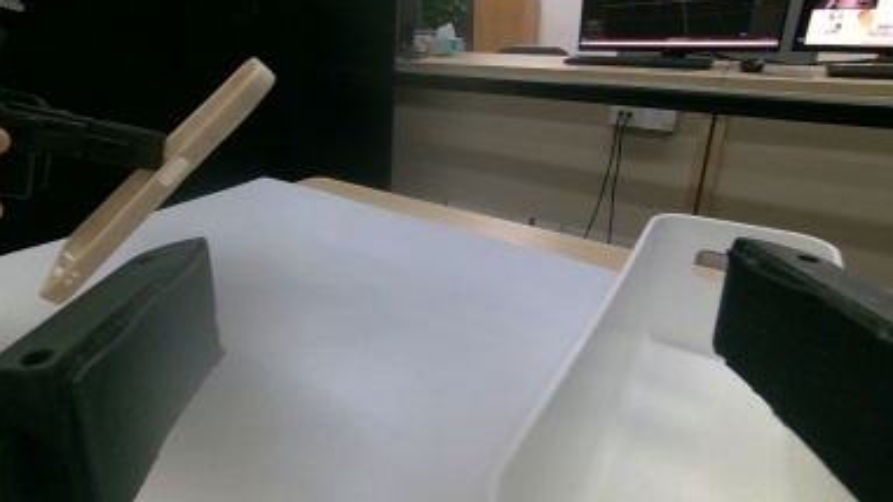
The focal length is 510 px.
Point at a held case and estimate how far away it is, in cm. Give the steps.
Pixel: (158, 191)
Edge pixels: (42, 296), (263, 66)
Span in the image = sqrt((263 - 42)**2 + (296 - 66)**2) = 319 px
Physical span ~ 16.4 cm
Distance = focal length * physical span / span in the image = 510 * 16.4 / 319 = 26.2 cm
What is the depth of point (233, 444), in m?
0.28
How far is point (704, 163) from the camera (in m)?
1.39
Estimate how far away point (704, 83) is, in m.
1.29
